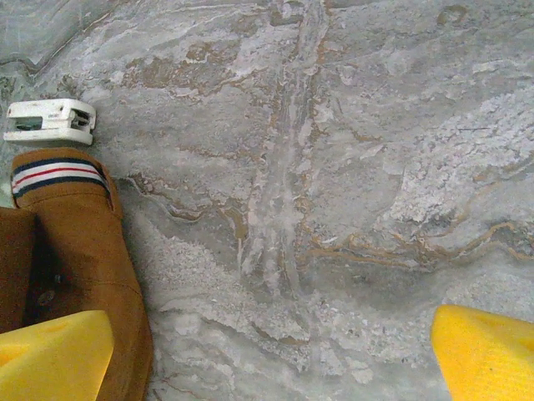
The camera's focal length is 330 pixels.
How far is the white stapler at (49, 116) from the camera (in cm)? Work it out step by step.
True size ≈ 3.8 cm
Endpoints: (49, 141), (50, 100)
Apparent size = √((50 − 49)² + (141 − 100)²) = 41 px
Depth = focal length × true size ÷ apparent size = 330 × 3.8 ÷ 41 = 30.6 cm
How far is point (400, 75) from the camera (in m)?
0.190
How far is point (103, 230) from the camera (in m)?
0.231
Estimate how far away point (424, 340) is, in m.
0.172
